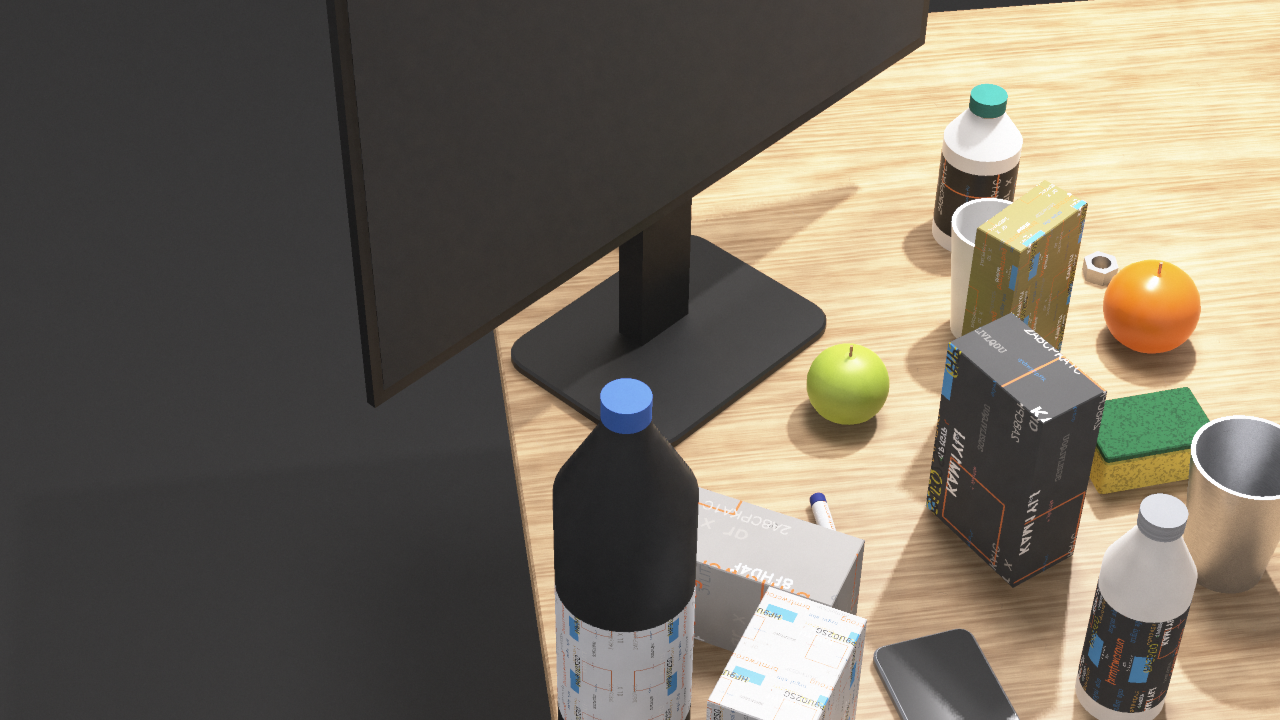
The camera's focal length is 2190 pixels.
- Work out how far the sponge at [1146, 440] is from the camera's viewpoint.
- 1.62 meters.
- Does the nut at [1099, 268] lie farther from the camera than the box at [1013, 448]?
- Yes.
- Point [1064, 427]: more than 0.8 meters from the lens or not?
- Yes.
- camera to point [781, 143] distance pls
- 1.96 meters.
